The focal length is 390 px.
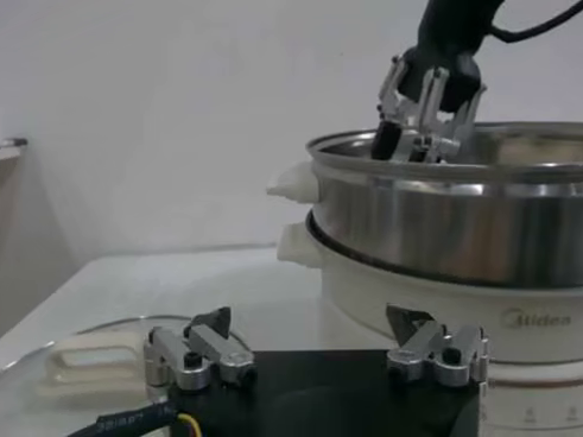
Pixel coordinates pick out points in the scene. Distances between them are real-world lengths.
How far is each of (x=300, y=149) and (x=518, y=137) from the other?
35.2cm

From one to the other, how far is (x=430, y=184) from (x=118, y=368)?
322mm

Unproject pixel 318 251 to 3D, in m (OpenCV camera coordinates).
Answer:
(0.024, 0.028, 0.340)

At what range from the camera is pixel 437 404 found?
13.9 centimetres

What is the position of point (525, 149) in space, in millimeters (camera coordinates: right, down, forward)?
(259, -77, 435)

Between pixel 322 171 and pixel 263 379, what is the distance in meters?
0.19

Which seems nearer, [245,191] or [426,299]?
[426,299]

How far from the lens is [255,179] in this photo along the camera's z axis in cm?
71.7

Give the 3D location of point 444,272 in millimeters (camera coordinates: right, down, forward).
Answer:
(97, 34, 248)

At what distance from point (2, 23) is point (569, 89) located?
0.96 meters

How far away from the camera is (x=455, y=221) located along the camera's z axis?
0.24 meters

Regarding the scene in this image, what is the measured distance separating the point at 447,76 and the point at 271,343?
331 millimetres

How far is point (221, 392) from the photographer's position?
0.15 metres

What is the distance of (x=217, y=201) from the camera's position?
2.396 feet

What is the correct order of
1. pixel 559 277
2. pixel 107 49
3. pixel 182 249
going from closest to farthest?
pixel 559 277, pixel 107 49, pixel 182 249

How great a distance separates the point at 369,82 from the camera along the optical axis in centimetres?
66.3

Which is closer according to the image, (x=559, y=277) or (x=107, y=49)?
(x=559, y=277)

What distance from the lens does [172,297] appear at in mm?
579

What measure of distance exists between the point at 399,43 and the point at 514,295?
1.736ft

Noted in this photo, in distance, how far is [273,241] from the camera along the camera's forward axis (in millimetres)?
750

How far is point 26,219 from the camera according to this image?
2.455 feet

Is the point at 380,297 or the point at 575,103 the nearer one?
the point at 380,297

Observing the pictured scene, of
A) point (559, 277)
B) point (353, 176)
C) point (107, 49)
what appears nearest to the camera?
point (559, 277)
